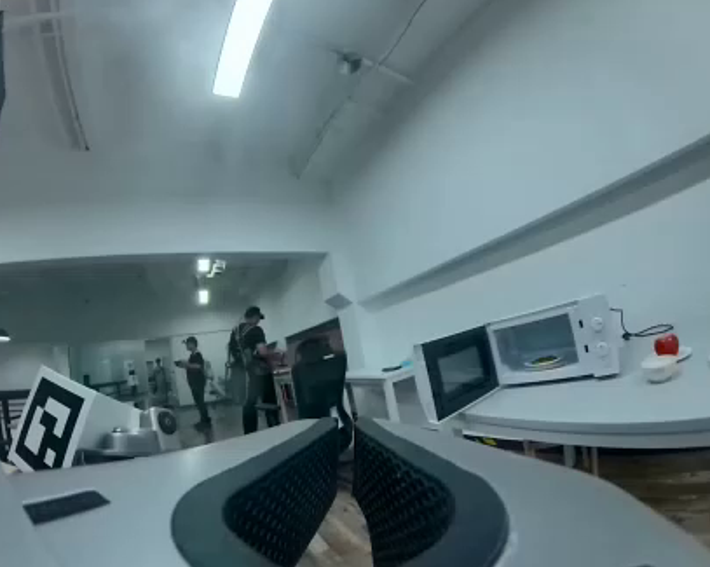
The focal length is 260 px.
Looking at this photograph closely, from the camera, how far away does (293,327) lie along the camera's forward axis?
4.58 meters

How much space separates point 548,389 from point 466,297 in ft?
4.21

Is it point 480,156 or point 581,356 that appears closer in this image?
point 581,356

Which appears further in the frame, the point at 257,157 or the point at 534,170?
the point at 257,157

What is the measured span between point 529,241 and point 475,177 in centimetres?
56.2

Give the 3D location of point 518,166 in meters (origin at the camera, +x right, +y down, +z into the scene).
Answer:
(1.001, -0.715, 1.405)

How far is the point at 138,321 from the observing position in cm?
379.3

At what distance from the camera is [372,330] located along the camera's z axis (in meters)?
2.90

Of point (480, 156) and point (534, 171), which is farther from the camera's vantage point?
point (480, 156)

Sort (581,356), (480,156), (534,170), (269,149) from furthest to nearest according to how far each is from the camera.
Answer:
(269,149) → (480,156) → (534,170) → (581,356)

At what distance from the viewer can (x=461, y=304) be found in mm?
1989

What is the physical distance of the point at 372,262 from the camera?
2.67 metres

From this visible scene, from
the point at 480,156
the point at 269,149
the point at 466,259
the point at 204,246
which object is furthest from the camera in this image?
the point at 269,149

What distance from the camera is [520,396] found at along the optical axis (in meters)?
0.74

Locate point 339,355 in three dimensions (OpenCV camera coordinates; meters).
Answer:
(-0.106, 0.489, 1.764)

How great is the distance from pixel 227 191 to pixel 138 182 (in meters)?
0.90

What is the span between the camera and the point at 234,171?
8.630ft

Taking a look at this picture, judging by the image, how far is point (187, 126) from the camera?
6.677ft

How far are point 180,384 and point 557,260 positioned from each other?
5286 mm

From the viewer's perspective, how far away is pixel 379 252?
101.18 inches

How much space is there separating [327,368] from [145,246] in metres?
1.90

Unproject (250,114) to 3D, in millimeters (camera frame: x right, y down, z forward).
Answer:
(-975, -1608, 2156)

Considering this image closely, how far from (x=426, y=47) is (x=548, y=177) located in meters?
1.49
